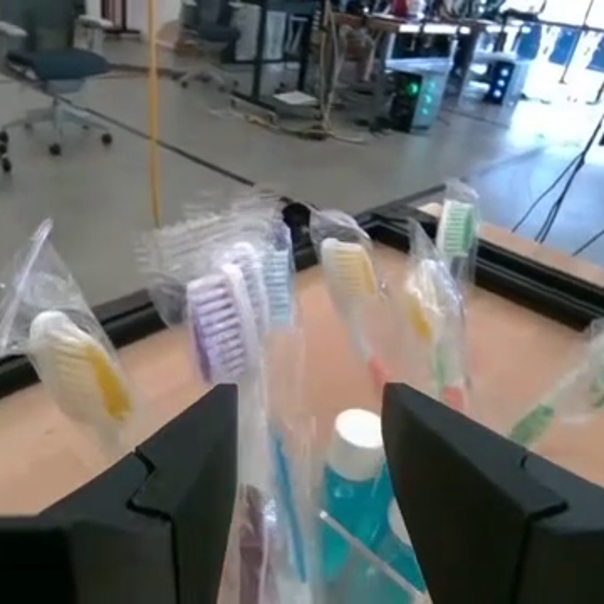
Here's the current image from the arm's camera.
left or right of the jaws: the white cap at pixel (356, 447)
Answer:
right
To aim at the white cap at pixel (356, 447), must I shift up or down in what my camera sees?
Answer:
down
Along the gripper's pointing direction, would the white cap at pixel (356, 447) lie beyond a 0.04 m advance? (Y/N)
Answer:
Y.
